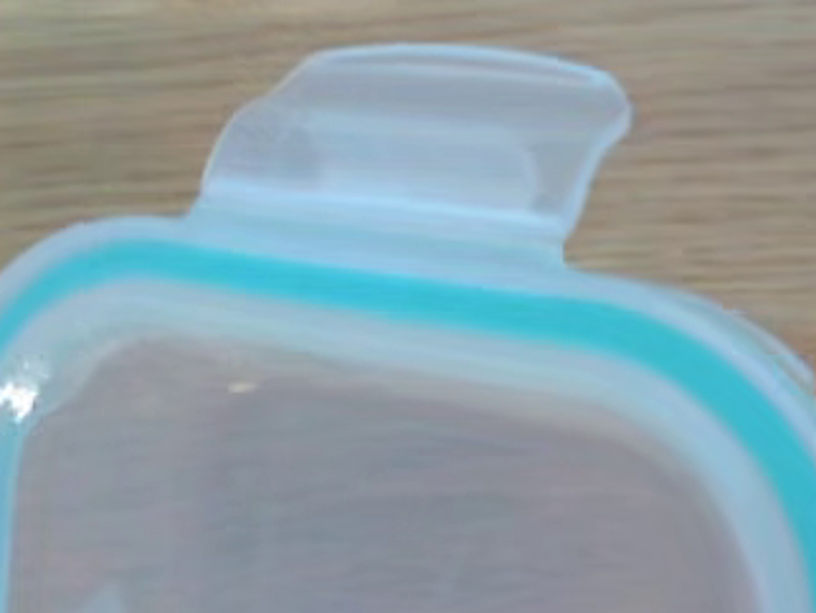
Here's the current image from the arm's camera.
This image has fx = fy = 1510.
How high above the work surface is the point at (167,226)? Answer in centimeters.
0.0 centimetres

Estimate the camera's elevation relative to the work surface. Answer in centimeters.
23.8 centimetres

